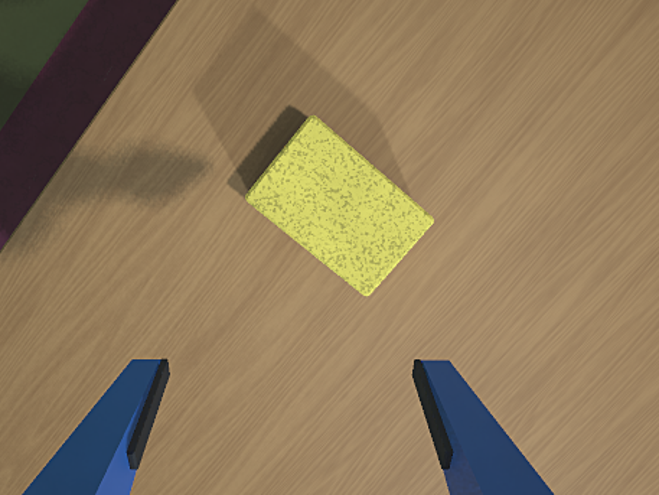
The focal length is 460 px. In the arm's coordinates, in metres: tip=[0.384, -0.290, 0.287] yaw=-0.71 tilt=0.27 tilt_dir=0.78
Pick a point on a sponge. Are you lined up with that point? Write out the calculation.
Sponge: pixel (339, 207)
Going straight down, the gripper lands at: (285, 227)
Offset right in the picture ≈ 0.035 m
Offset up in the picture ≈ 0.021 m
Picture right, in the arm's axes = (cos(yaw), sin(yaw)) = (cos(-0.71), sin(-0.71)) = (0.758, -0.652)
Picture up, in the arm's axes = (-sin(yaw), cos(yaw)) = (0.652, 0.758)
Move = offset right × picture right + offset up × picture up = 0.035 × (0.758, -0.652) + 0.021 × (0.652, 0.758) = (0.040, -0.007) m
Target = tip + move = (0.384, -0.290) + (0.040, -0.007) = (0.424, -0.297) m
Length of the move = √(0.040² + (-0.007)²) = 0.041 m
Lined up (within 0.02 m)? 0.041 ≥ 0.02, so no
